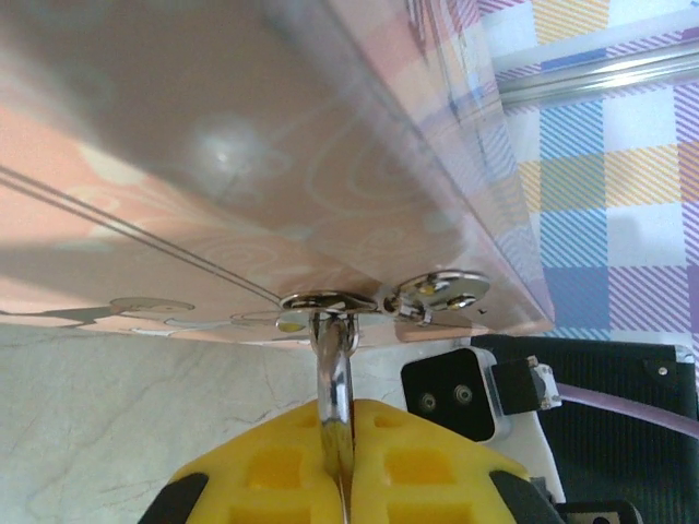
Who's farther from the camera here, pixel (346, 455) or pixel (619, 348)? pixel (619, 348)
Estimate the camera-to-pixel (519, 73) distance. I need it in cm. about 67.0 cm
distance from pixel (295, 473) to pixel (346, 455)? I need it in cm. about 0.9 cm
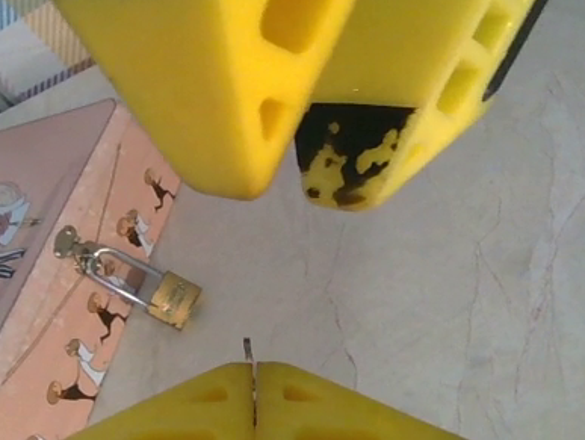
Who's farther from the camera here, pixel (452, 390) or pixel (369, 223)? pixel (369, 223)
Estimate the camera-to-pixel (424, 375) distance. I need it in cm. about 29.1 cm
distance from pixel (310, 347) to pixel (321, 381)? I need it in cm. about 24.7 cm
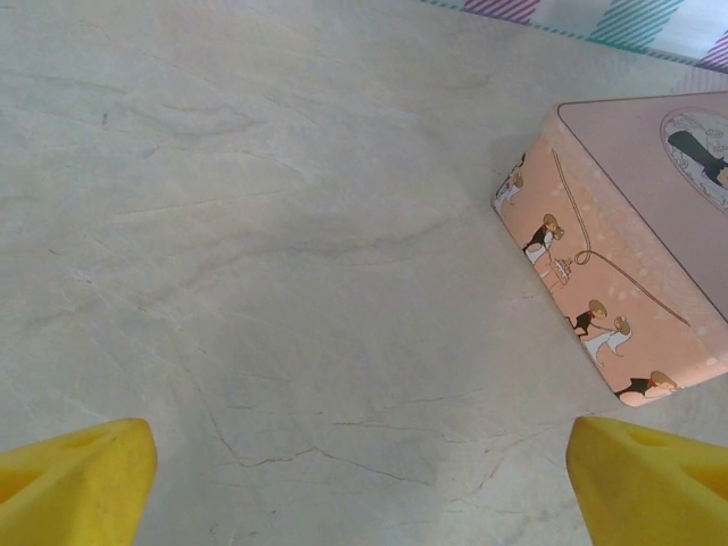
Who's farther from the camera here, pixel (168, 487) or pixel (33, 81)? pixel (33, 81)
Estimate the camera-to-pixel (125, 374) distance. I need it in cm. about 21.5 cm
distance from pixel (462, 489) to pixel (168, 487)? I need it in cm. about 13.9 cm
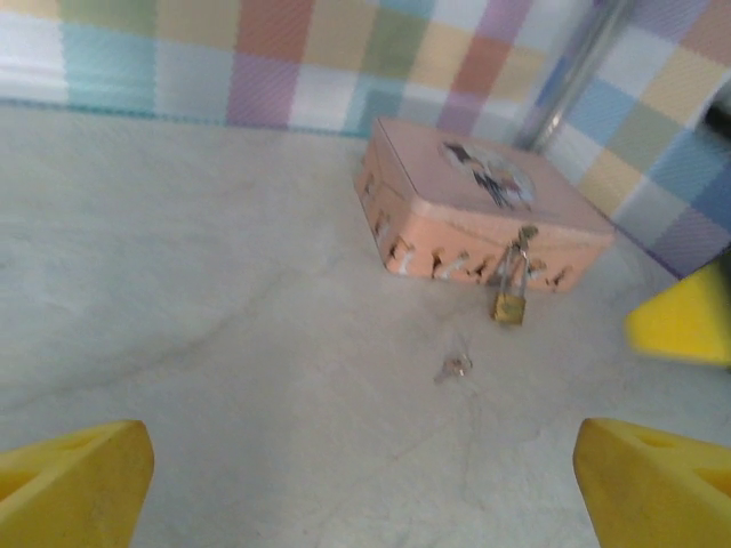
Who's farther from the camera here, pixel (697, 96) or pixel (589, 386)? pixel (697, 96)
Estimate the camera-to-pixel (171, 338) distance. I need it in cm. about 30.4 cm
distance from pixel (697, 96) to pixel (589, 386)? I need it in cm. about 54.8 cm
